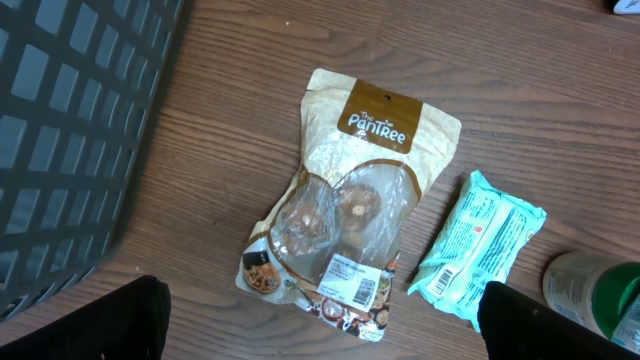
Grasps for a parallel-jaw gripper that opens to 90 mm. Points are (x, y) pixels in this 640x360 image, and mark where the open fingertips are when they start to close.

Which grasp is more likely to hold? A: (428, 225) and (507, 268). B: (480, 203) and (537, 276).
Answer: A

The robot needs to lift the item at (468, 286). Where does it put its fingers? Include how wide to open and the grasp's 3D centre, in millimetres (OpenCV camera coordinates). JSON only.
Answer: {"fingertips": [[489, 281], [528, 198]], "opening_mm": 87, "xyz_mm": [178, 56, 306]}

